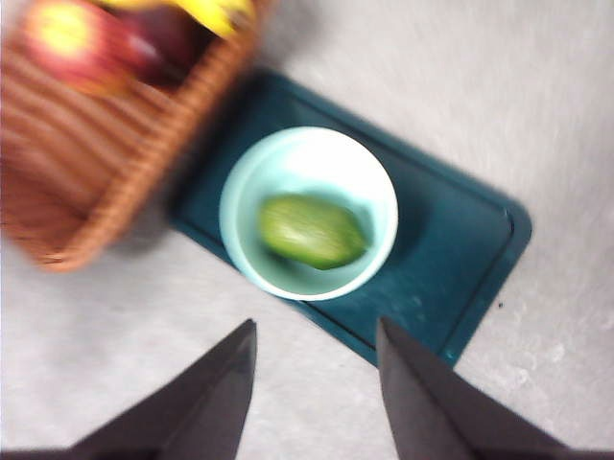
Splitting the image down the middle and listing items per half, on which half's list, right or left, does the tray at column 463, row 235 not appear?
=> Left.
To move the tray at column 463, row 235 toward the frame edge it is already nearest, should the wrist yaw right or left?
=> Left.
